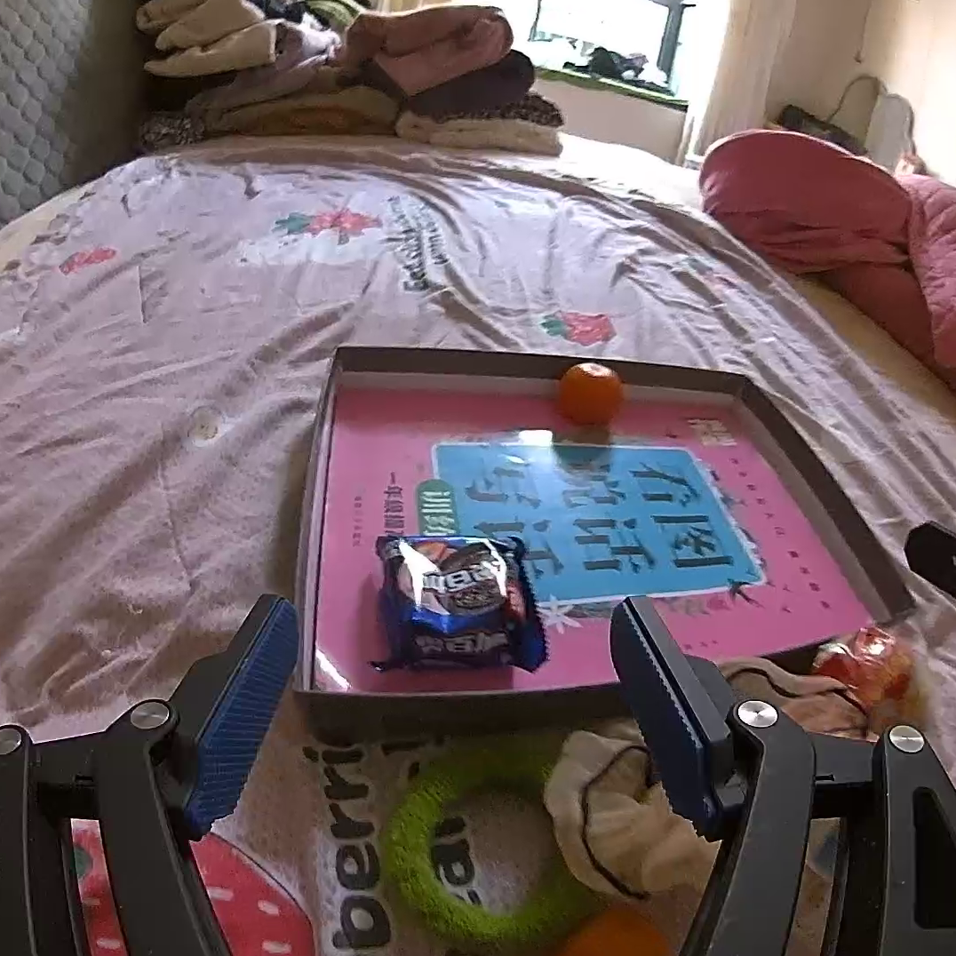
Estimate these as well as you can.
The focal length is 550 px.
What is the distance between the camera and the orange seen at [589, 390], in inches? approximately 13.0 in
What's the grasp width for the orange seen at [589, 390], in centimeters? approximately 4.2 cm
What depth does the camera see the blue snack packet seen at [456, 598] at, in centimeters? approximately 19.9 cm
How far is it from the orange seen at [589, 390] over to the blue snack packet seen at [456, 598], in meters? approximately 0.180 m
